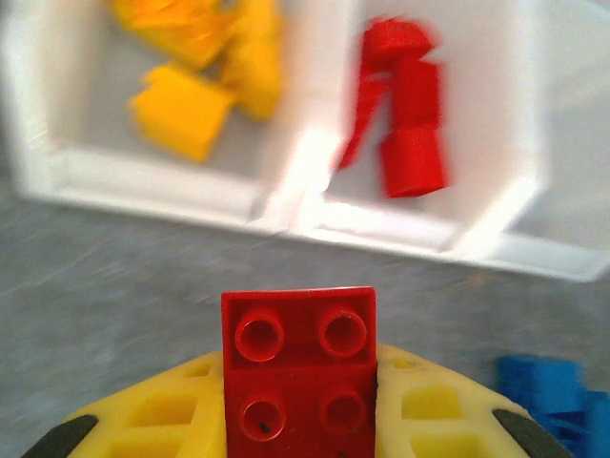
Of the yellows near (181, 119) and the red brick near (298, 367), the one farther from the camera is the yellows.
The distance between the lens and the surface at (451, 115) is 25 cm.
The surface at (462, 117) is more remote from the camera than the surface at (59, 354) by 6 cm.
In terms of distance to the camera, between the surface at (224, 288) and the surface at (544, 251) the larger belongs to the surface at (544, 251).
